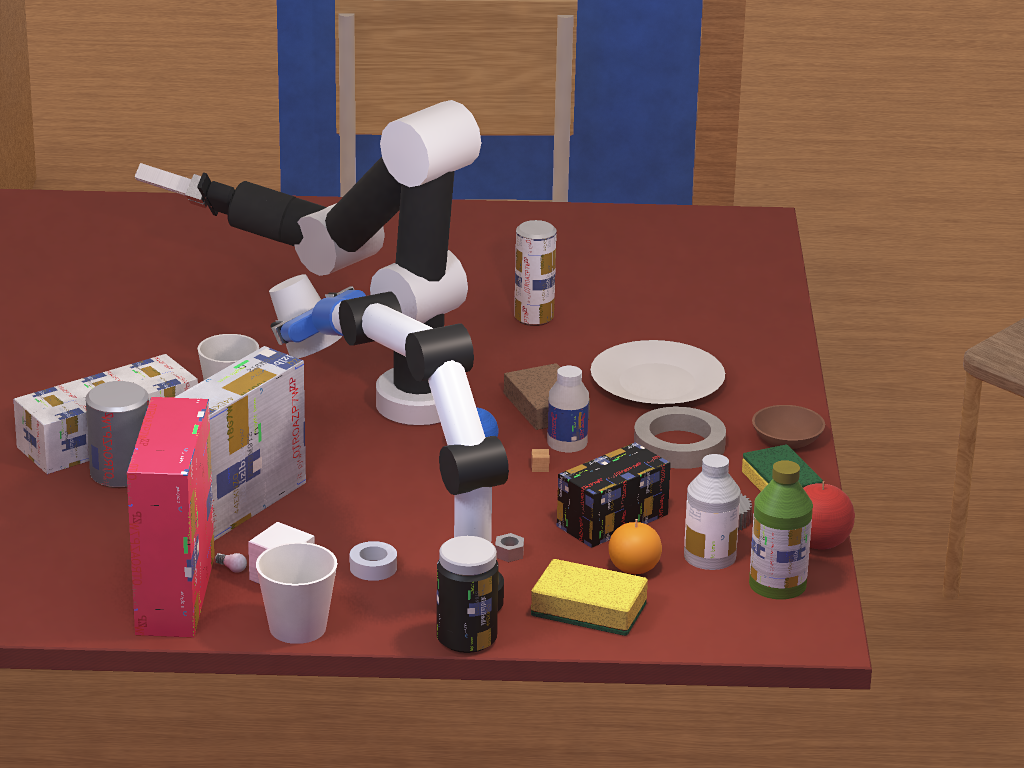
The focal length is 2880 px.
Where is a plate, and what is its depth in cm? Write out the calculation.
Pixel: (657, 372)
Edges: (591, 372), (724, 372)
Span in pixels = 724 - 591 = 133 px
Real span ~ 17.0 cm
Distance from the camera = focal length * real span / span in pixels = 2880 * 17.0 / 133 = 368.1 cm
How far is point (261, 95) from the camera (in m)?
6.769
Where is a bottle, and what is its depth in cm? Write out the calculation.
Pixel: (781, 535)
Edges: (776, 598), (786, 460)
Span in pixels = sqrt((786 - 776)**2 + (598 - 460)**2) = 138 px
Real span ~ 16.1 cm
Distance from the camera = focal length * real span / span in pixels = 2880 * 16.1 / 138 = 336.0 cm
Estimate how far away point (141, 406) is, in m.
3.401
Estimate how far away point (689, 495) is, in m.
3.279
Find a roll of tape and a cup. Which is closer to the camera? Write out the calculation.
Roll of tape: at (681, 423), depth ~ 358.3 cm
Cup: at (297, 590), depth ~ 310.7 cm
Compare the depths: 310.7 < 358.3
Closer to the camera: cup
